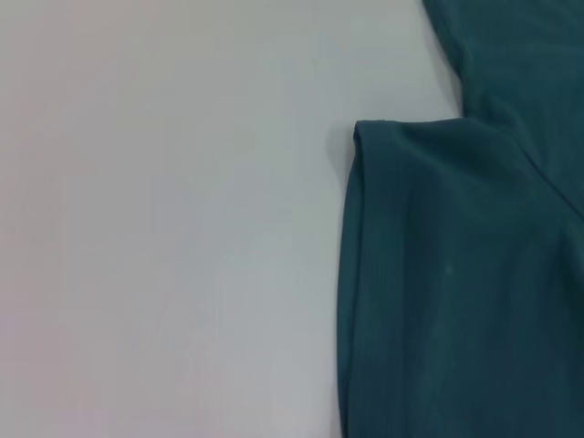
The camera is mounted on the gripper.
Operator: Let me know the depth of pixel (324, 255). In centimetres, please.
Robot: Approximately 24.0 centimetres
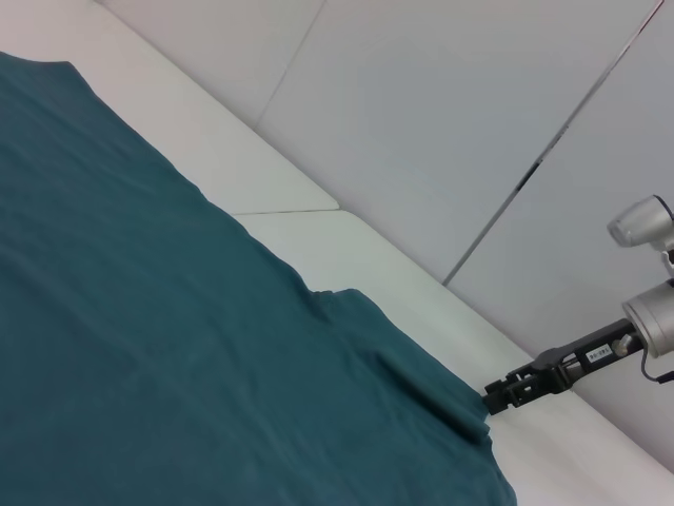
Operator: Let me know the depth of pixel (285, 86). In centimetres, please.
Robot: Approximately 96.1 centimetres
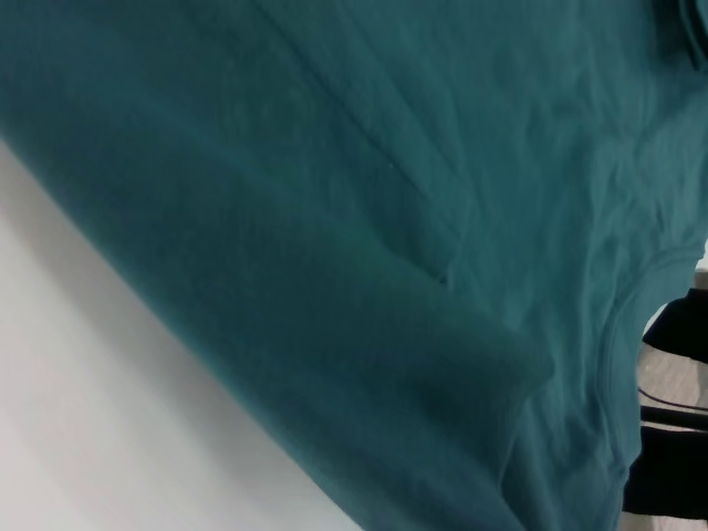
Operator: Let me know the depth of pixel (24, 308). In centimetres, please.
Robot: Approximately 15.9 centimetres
